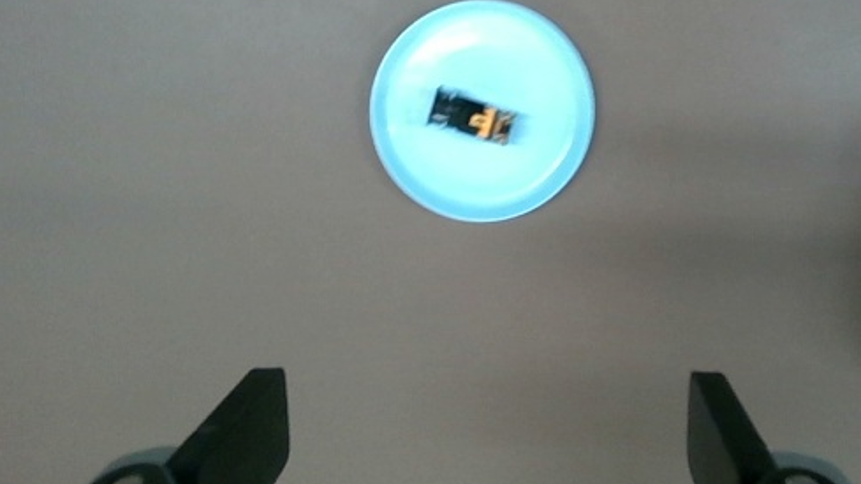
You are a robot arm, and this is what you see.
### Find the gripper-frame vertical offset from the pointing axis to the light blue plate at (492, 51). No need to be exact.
Up by 11cm.

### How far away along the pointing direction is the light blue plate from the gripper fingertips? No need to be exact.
Approximately 42cm.

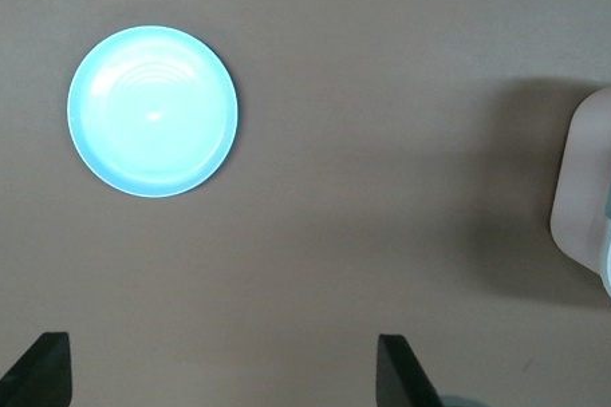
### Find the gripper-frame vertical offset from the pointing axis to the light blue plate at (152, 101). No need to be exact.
Up by 10cm.

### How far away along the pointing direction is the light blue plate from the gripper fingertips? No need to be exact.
Approximately 42cm.

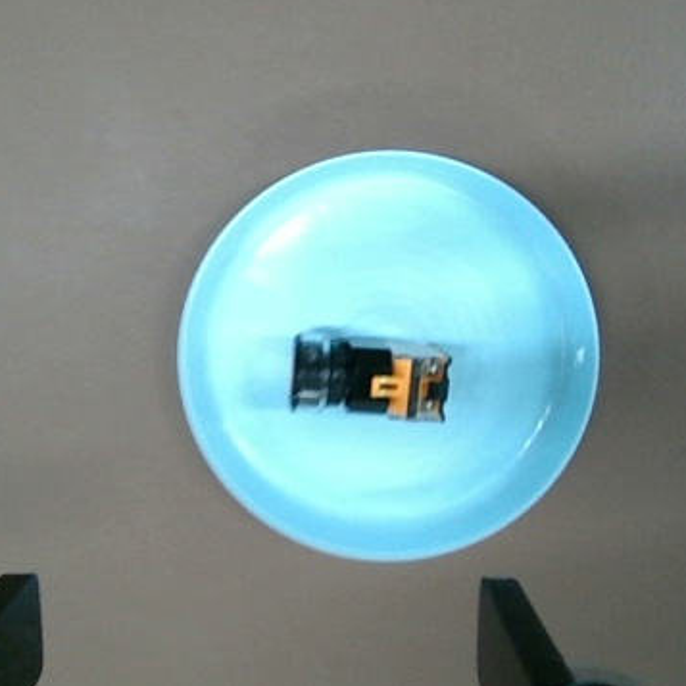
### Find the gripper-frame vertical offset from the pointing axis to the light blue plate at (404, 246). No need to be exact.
Up by 9cm.

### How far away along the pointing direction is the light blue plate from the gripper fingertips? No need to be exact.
Approximately 18cm.

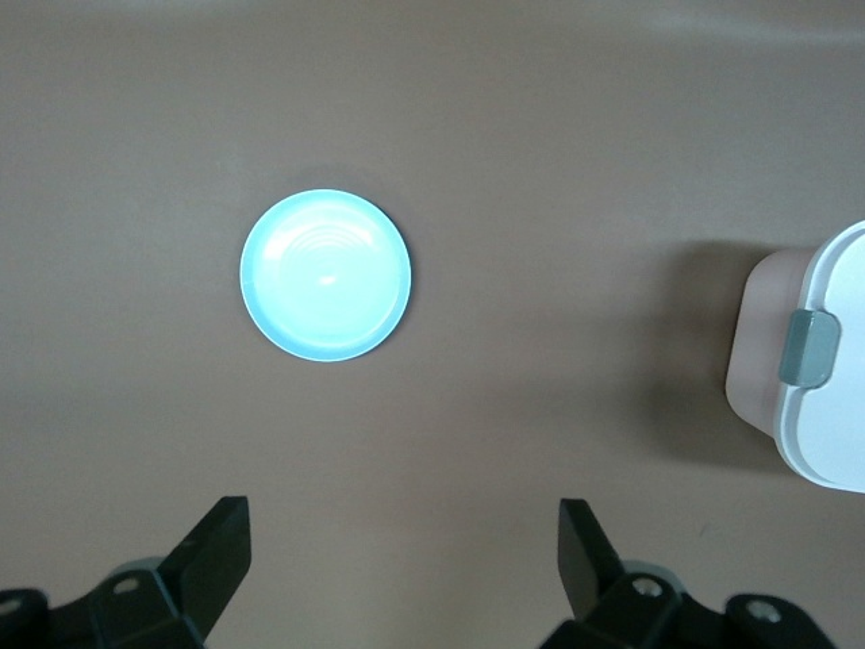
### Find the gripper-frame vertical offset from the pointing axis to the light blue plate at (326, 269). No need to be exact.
Up by 9cm.

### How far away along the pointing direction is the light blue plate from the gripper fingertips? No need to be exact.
Approximately 42cm.

